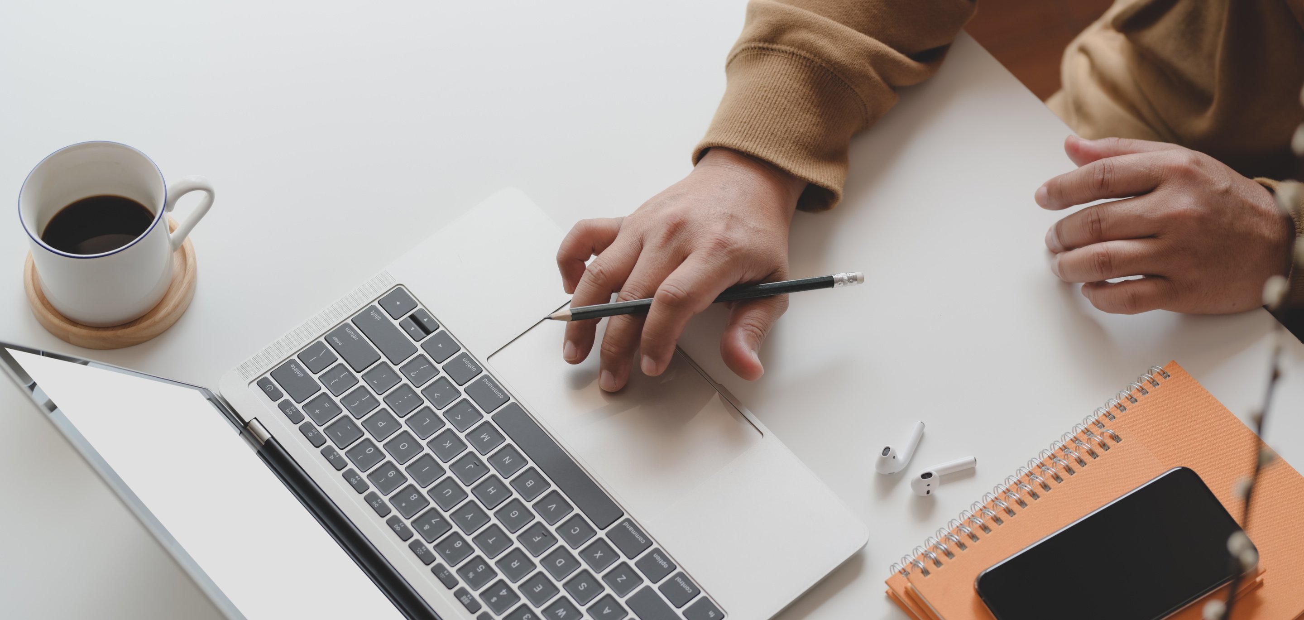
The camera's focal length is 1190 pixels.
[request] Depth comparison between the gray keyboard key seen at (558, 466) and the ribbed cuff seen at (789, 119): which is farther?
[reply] the ribbed cuff
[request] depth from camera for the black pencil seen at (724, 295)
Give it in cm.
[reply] about 72 cm
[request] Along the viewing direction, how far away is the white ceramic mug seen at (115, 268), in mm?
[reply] about 639 mm
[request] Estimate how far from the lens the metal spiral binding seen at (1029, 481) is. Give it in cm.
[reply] about 68 cm
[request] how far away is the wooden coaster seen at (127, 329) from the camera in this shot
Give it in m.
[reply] about 0.68 m
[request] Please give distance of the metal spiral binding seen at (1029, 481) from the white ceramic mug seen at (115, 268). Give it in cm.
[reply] about 52 cm
